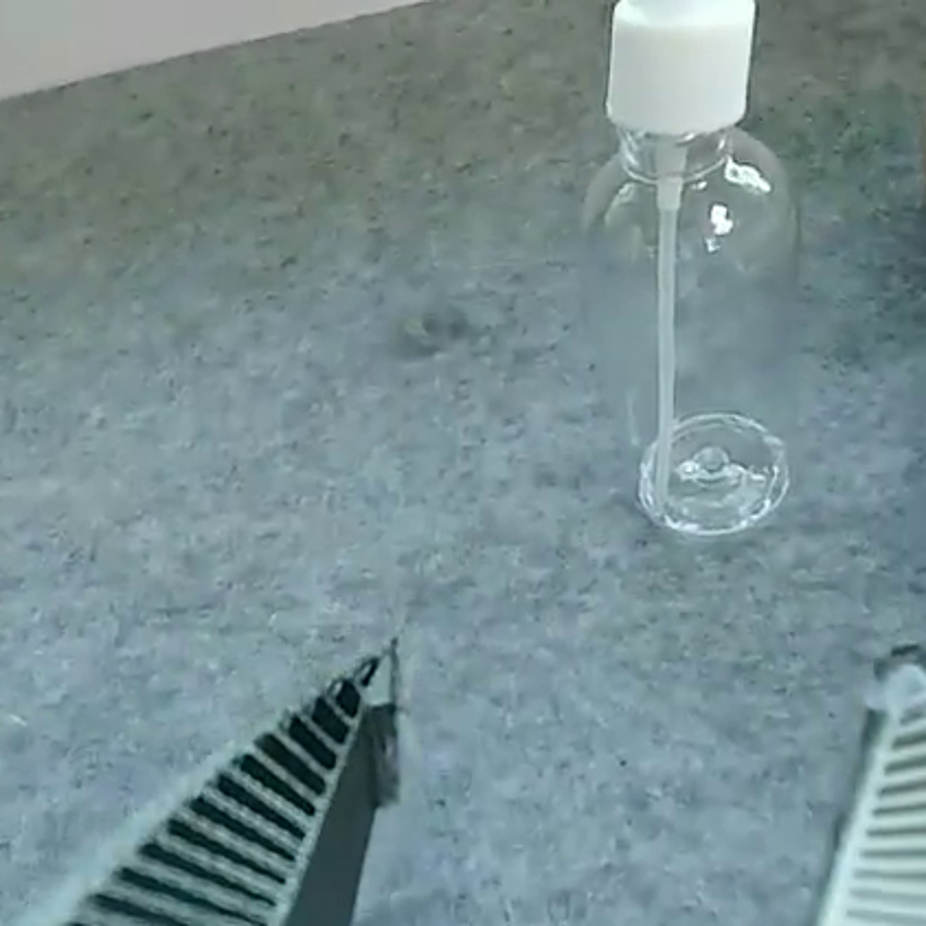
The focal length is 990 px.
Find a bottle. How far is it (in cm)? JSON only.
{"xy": [692, 224], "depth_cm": 17.6}
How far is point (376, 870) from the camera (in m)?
0.218
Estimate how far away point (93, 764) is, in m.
0.254
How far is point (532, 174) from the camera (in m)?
0.337
